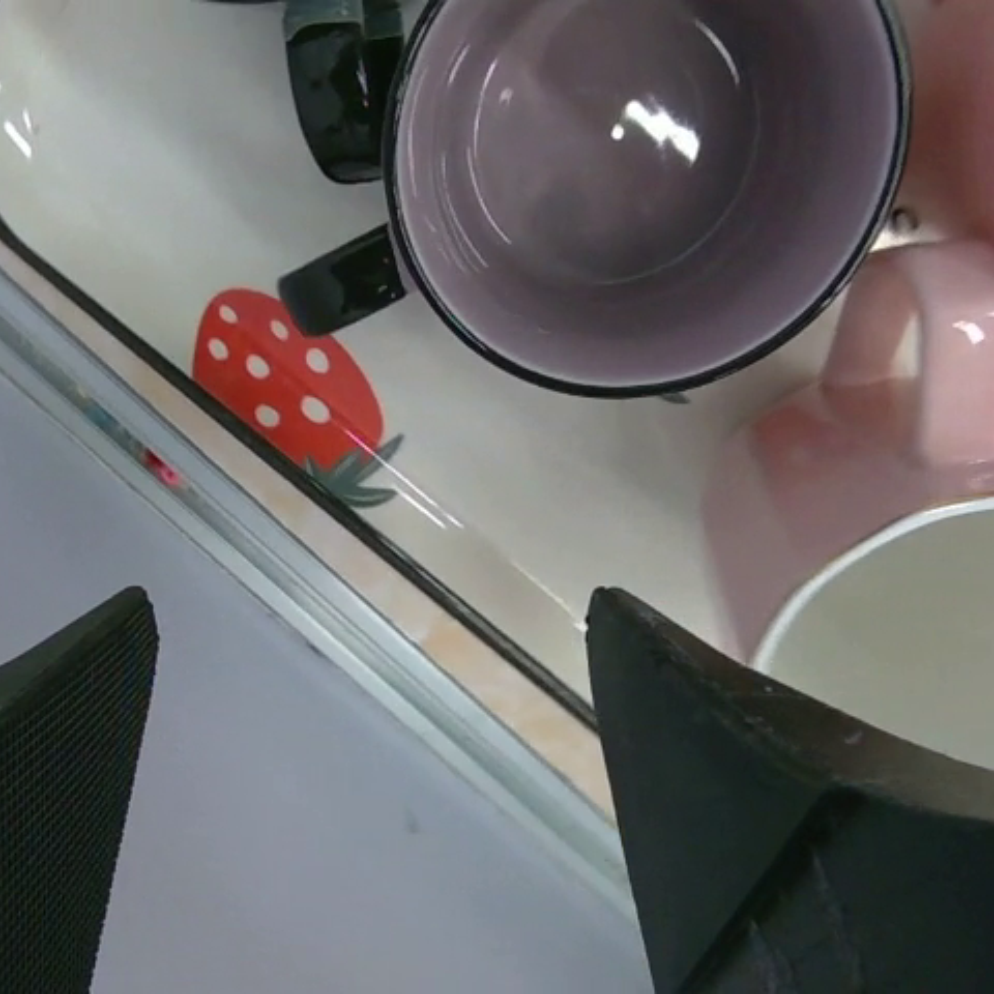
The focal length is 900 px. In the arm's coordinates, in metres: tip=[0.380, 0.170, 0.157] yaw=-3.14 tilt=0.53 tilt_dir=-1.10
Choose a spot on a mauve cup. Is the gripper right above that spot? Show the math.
Mauve cup: at (645, 145)
Spot straight below the gripper: (486, 392)
Offset right in the image ≈ 0.039 m
Offset up in the image ≈ 0.070 m
Image right, in the arm's axes = (cos(yaw), sin(yaw)) = (cos(-3.14), sin(-3.14)) = (-1.000, -0.002)
Image up, in the arm's axes = (-sin(yaw), cos(yaw)) = (0.002, -1.000)
Move = offset right × image right + offset up × image up = 0.039 × (-1.000, -0.002) + 0.070 × (0.002, -1.000) = (-0.039, -0.070) m
Target = tip + move = (0.380, 0.170) + (-0.039, -0.070) = (0.341, 0.100) m
Length of the move = √((-0.039)² + (-0.070)²) = 0.080 m
Lined up (within 0.02 m)? 0.080 ≥ 0.02, so no
